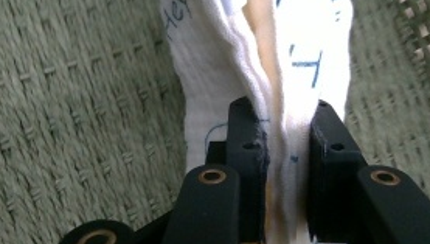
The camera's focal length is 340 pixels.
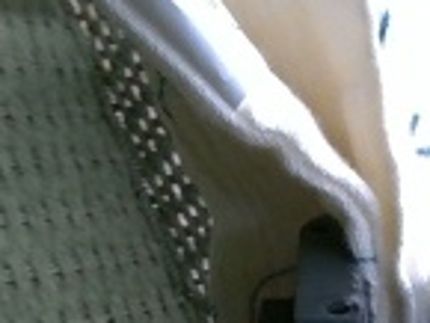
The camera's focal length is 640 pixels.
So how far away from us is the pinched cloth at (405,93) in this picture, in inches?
The pinched cloth at (405,93) sits about 3.4in away.
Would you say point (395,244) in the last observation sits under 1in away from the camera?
no
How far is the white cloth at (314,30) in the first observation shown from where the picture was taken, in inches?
Roughly 3.6in.
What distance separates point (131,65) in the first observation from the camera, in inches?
6.6in from the camera.
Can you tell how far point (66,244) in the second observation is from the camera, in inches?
Approximately 11.3in.
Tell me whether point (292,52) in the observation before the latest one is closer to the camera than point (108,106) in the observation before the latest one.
yes
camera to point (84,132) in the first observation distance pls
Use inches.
Roughly 6.4in.
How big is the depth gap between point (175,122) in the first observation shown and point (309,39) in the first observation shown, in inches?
3.1in, approximately.
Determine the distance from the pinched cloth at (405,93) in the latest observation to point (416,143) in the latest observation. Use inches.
Approximately 0.3in.
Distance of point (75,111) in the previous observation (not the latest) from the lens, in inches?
The camera is 6.4in from point (75,111) in the previous observation (not the latest).
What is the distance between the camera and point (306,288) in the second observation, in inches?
Close to 3.2in.
